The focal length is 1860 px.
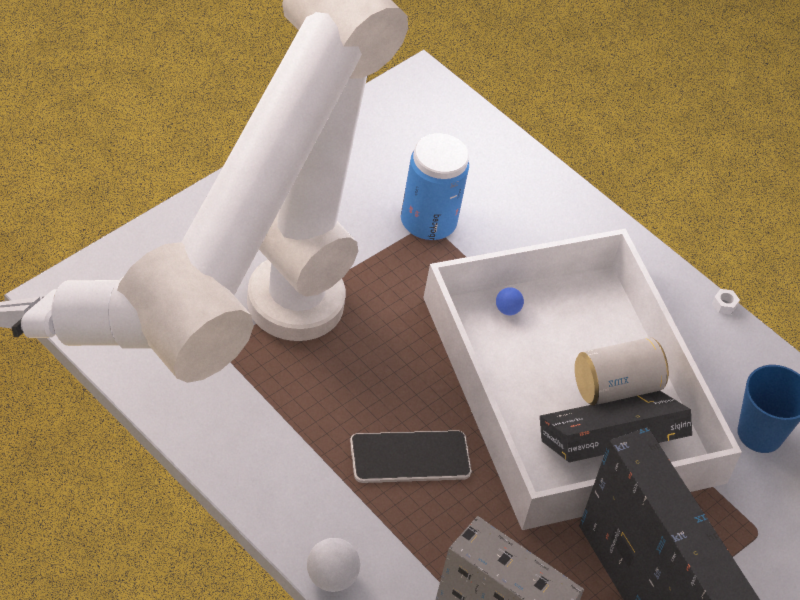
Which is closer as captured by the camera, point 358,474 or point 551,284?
point 358,474

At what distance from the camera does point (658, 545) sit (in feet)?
7.37

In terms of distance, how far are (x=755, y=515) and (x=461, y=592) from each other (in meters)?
0.50

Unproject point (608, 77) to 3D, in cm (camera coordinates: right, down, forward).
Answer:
(48.8, -52.1, 436.5)

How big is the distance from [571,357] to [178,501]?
1.14 m

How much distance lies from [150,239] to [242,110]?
5.013 ft

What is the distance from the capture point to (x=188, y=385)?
98.99 inches

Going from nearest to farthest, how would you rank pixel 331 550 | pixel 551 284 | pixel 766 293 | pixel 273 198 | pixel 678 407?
pixel 273 198, pixel 331 550, pixel 678 407, pixel 551 284, pixel 766 293

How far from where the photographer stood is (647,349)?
99.16 inches

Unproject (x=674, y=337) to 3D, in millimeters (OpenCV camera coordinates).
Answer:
(379, 52, 2573)

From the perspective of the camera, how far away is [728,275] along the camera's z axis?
4.02m

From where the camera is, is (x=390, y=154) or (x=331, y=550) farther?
(x=390, y=154)

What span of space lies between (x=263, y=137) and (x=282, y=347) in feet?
1.79

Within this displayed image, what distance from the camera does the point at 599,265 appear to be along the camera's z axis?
272.2 cm

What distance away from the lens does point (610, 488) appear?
2325mm

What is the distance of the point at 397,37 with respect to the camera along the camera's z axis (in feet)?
7.30

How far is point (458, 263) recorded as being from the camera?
2.61 meters
